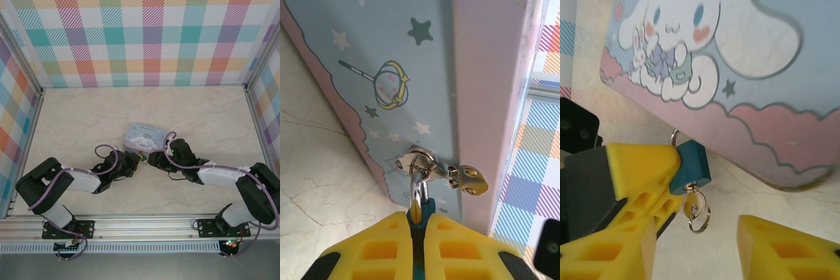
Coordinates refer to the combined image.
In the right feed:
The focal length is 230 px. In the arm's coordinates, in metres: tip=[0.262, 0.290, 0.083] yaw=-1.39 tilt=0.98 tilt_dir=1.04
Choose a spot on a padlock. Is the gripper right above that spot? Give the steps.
Padlock: at (690, 166)
Spot straight below the gripper: (786, 205)
Gap right in the image: about -0.020 m
Gap up in the image: about 0.025 m
Image right, in the arm's axes = (cos(yaw), sin(yaw)) = (cos(-1.39), sin(-1.39)) = (0.180, -0.984)
Image up, in the arm's axes = (-sin(yaw), cos(yaw)) = (0.984, 0.180)
Move = gap right * image right + gap up * image up = -0.020 * (0.180, -0.984) + 0.025 * (0.984, 0.180) = (0.021, 0.024) m
New position = tip + move = (0.262, 0.290) + (0.021, 0.024) = (0.283, 0.314) m
Length of the move = sqrt(0.021^2 + 0.024^2) = 0.032 m
Lined up (within 0.02 m)? 0.032 >= 0.02, so no
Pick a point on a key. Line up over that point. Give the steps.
Key: at (692, 205)
Spot straight below the gripper: (786, 205)
Gap right in the image: about -0.020 m
Gap up in the image: about 0.005 m
Image right, in the arm's axes = (cos(yaw), sin(yaw)) = (cos(-1.39), sin(-1.39)) = (0.180, -0.984)
Image up, in the arm's axes = (-sin(yaw), cos(yaw)) = (0.984, 0.180)
Move = gap right * image right + gap up * image up = -0.020 * (0.180, -0.984) + 0.005 * (0.984, 0.180) = (0.001, 0.021) m
New position = tip + move = (0.262, 0.290) + (0.001, 0.021) = (0.263, 0.311) m
Length of the move = sqrt(0.001^2 + 0.021^2) = 0.021 m
Lined up before moving (within 0.02 m)? 0.021 >= 0.02, so no
